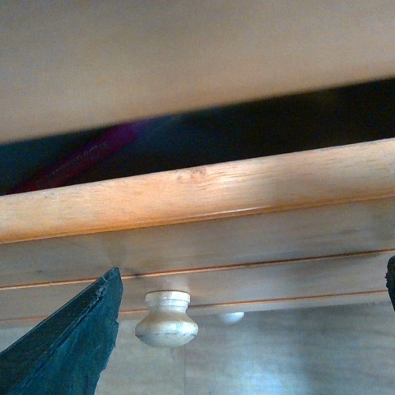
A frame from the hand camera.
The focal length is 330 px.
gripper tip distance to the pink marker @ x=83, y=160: 17 centimeters
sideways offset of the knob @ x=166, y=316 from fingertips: Left by 3 centimeters
